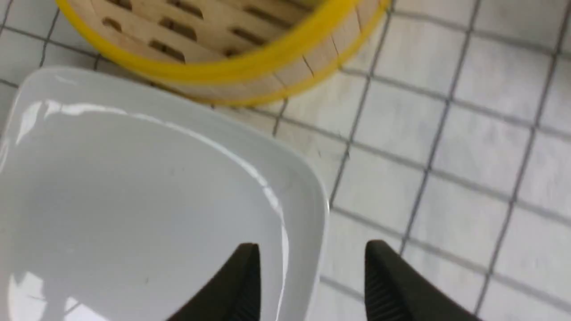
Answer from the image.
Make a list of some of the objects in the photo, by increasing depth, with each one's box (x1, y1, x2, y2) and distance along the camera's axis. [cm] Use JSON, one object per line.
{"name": "yellow bamboo steamer basket", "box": [56, 0, 390, 106], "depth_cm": 25.7}
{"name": "white plastic tray", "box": [0, 69, 328, 321], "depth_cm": 27.9}

